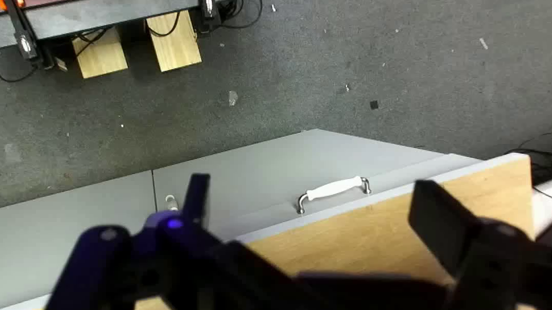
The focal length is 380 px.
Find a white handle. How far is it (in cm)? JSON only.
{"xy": [332, 189], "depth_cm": 63.9}
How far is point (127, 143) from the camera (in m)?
1.422
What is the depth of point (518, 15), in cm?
166.2
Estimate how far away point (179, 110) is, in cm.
143.9
